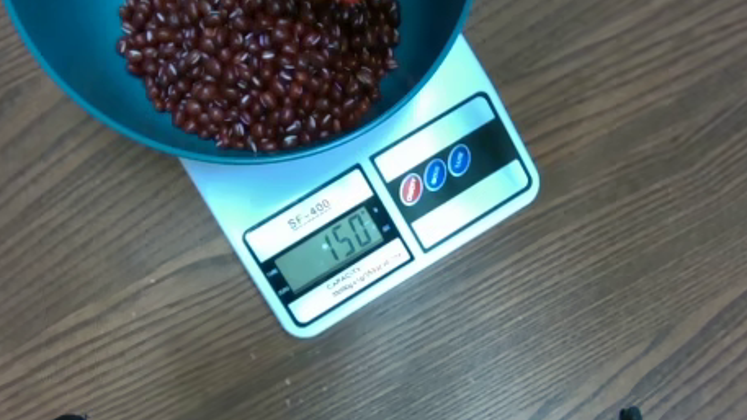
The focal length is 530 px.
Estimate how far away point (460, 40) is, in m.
0.27
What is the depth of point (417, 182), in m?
0.27
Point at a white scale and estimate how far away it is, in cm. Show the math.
Position in the image: (342, 218)
Opposite edges: (238, 253), (500, 103)
Span in pixels = √((500 - 238)² + (253 - 103)²) = 302 px
True span ≈ 15.2 cm
Distance from the camera = focal length × true span / span in pixels = 530 × 15.2 / 302 = 26.7 cm
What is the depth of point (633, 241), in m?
0.29
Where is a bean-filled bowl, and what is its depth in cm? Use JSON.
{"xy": [236, 69], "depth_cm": 21.7}
